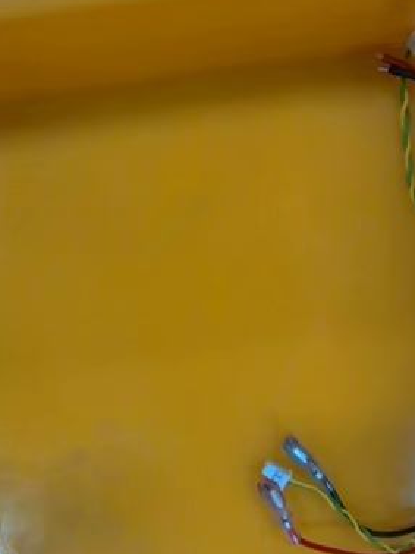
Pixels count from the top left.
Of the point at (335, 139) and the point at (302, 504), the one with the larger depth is the point at (302, 504).
